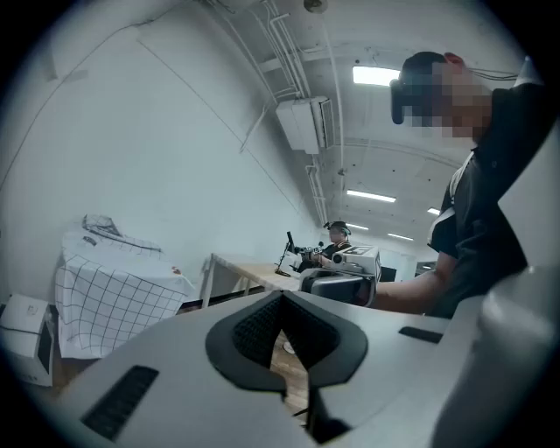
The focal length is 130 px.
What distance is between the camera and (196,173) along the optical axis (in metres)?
1.160

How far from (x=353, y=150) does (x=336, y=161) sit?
2.307 ft

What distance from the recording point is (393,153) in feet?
7.128

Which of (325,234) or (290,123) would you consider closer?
(290,123)

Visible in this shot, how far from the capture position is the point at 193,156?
3.553ft

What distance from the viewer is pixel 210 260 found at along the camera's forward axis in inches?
60.00

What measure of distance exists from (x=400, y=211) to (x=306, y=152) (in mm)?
4607

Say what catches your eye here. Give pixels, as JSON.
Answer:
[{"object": "tablecloth", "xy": [106, 281]}]

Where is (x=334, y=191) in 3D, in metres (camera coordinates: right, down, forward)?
(2.095, -1.312, 4.852)

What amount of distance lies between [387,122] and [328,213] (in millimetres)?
4968

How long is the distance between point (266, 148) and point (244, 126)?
0.581 metres

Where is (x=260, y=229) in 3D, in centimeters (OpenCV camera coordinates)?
(-37.3, 8.9, 239.4)

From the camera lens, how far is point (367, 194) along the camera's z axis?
290.8 centimetres

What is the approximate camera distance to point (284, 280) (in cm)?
143.6

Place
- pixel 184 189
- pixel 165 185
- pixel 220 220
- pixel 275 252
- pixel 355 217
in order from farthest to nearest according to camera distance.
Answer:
pixel 355 217 → pixel 275 252 → pixel 220 220 → pixel 184 189 → pixel 165 185

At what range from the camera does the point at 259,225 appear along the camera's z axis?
2335 mm

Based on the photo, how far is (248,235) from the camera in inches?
83.07

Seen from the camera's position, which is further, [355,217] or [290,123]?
[355,217]
